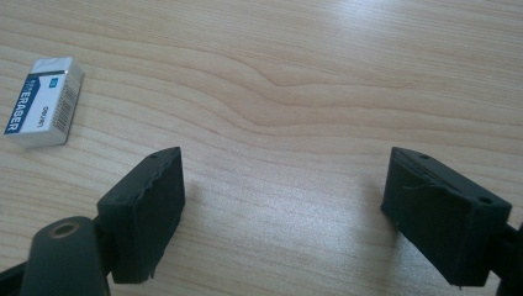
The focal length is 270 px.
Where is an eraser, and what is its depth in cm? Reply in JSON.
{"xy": [42, 101], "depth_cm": 11.3}
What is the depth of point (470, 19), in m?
0.15
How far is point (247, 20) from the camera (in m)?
0.16
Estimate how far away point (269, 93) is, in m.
0.13
